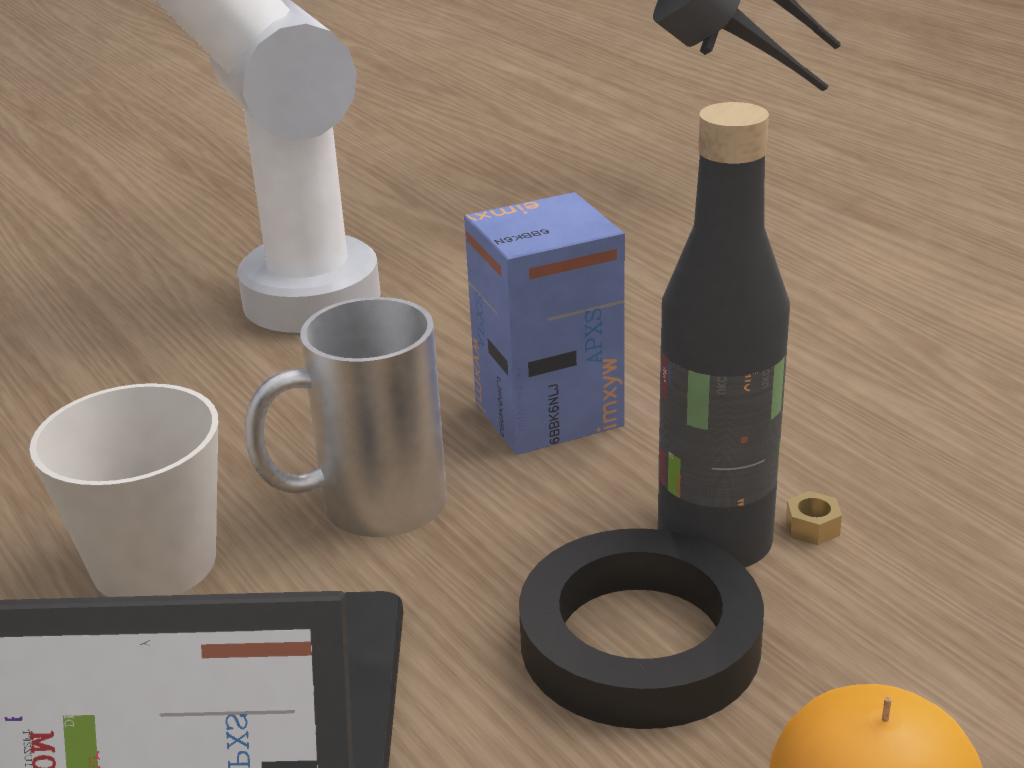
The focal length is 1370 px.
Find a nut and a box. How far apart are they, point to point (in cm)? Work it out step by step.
Nut: pixel (813, 518), depth ≈ 70.7 cm
Box: pixel (547, 320), depth ≈ 75.5 cm
Gap in the image plane ≈ 17.1 cm
Depth gap = 75.5 − 70.7 = 4.8 cm
Total distance = √(gap in the image plane² + depth gap²) = √(17.1² + 4.8²) = 17.8 cm
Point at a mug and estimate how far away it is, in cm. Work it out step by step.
Pixel: (365, 417)
Opposite edges: (333, 304), (351, 532)
Size in pixels = √((351 − 333)² + (532 − 304)²) = 229 px
Actual size ≈ 12.2 cm
Depth = focal length × actual size ÷ size in pixels = 1370 × 12.2 ÷ 229 = 73.0 cm
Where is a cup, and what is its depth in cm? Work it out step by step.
Pixel: (143, 512)
Opposite edges: (47, 490), (216, 490)
Size in pixels = 216 − 47 = 169 px
Actual size ≈ 8.0 cm
Depth = focal length × actual size ÷ size in pixels = 1370 × 8.0 ÷ 169 = 64.9 cm
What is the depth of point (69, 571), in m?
0.72
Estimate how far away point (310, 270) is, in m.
0.92
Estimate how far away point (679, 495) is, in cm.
68.2
